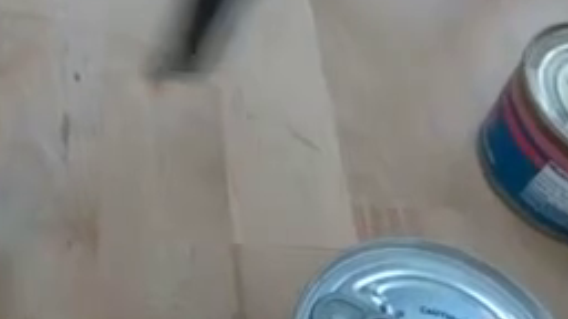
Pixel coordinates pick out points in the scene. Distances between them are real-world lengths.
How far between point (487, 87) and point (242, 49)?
0.112m

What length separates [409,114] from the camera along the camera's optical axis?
1.033 ft

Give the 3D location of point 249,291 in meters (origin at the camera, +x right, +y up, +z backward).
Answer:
(-0.012, -0.044, -0.237)

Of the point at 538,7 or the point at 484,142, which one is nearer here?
the point at 484,142

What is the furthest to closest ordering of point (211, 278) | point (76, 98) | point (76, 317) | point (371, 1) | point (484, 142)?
point (371, 1), point (484, 142), point (76, 98), point (211, 278), point (76, 317)

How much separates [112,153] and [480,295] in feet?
0.437

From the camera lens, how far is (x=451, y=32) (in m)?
0.361

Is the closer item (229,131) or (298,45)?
(229,131)

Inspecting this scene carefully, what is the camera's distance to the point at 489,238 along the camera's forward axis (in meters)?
0.282

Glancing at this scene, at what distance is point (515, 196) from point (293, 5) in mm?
131

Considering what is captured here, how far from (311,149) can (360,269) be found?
81 mm

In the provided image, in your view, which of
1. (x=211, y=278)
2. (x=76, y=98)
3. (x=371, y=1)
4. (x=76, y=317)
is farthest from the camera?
(x=371, y=1)

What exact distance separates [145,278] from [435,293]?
9.0 centimetres

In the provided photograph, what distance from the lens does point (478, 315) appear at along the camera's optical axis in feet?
0.709

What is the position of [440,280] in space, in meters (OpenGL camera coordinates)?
(0.046, -0.036, -0.220)

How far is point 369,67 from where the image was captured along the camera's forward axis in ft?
1.075

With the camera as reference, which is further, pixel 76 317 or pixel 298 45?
pixel 298 45

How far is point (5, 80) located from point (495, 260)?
7.71 inches

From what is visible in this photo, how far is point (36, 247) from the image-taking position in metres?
0.225

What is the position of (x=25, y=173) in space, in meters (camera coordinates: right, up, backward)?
(-0.090, -0.005, -0.241)

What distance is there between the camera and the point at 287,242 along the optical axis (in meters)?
0.254

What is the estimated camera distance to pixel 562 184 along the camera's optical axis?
27.4cm

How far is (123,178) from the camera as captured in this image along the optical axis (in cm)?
25.2
